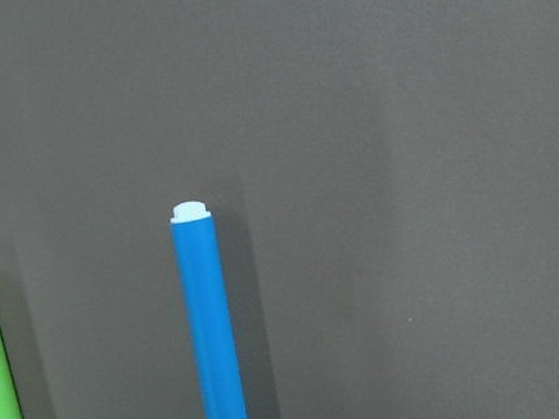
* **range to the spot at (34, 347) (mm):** 234
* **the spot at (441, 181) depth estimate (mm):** 217
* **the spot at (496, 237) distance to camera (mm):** 217
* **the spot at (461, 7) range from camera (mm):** 211
